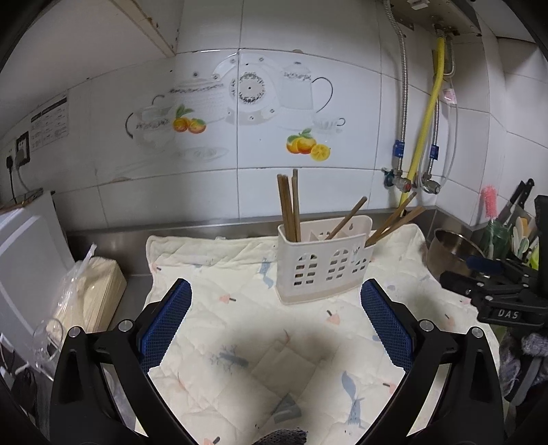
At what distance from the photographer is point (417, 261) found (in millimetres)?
496

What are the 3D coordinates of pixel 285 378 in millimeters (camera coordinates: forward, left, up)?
(244, -13, -227)

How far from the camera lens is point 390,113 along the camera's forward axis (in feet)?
1.369

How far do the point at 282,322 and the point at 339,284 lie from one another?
0.451 ft

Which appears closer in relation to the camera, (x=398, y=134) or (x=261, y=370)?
(x=261, y=370)

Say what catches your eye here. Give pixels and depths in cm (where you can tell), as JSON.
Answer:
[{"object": "pink brush", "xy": [489, 202]}, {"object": "quilted cloth", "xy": [260, 349], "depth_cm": 28.9}, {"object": "cream plastic utensil holder", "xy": [321, 264], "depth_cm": 35.0}]

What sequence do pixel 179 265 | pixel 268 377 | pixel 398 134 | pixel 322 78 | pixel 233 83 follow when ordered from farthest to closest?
pixel 398 134
pixel 179 265
pixel 322 78
pixel 233 83
pixel 268 377

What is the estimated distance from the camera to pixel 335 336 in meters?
0.310

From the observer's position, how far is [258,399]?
0.210 meters

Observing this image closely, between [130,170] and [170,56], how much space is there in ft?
0.809

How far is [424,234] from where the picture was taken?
59.9 cm

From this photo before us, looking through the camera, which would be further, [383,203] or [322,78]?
[383,203]

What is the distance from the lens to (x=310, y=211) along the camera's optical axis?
0.491m

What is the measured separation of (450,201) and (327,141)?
49.4cm

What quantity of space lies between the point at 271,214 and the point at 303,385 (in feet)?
1.150

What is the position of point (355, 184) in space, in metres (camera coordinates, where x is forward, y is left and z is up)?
(0.486, -0.194, 0.090)

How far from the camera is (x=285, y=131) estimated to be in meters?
0.397

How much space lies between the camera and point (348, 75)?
0.362 meters
